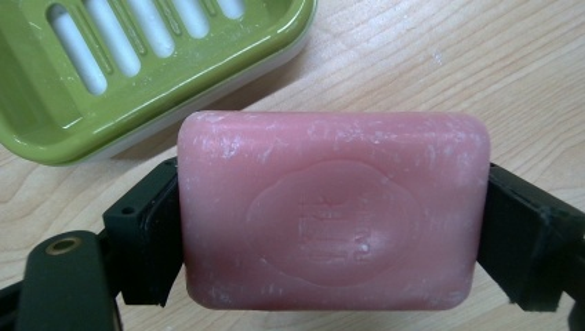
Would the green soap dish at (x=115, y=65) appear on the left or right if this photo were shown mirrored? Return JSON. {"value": "right"}
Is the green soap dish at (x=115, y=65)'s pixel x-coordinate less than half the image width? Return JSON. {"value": "yes"}
